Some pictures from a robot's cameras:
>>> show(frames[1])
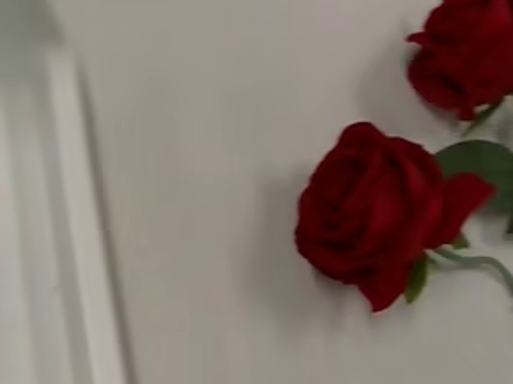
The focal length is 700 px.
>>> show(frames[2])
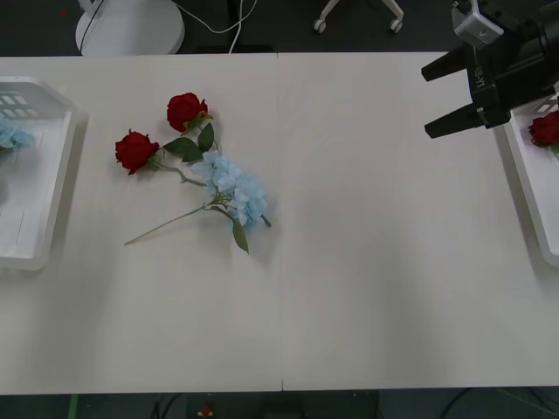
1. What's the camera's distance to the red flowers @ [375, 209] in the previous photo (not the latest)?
32.0 cm
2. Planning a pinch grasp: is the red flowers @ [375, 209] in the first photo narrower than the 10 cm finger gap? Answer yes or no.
yes
